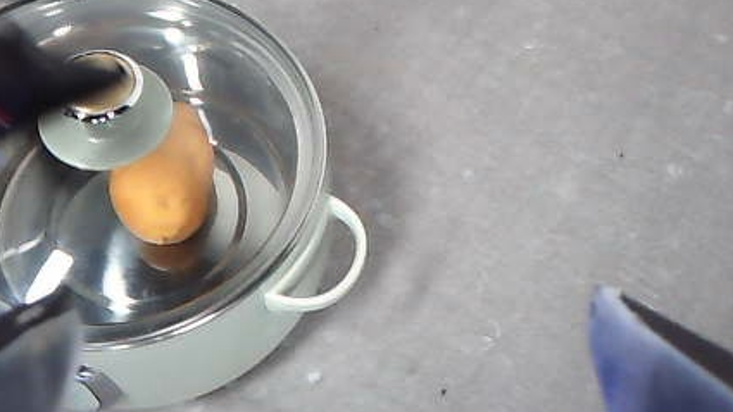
Q: Assuming x increases rightward, does the potato have a larger x-coordinate than the image's centre pixel?
A: no
Q: Suppose the lid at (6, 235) and the potato swapped spots. In the image, which side of the lid would the potato then be on: right or left?
A: left
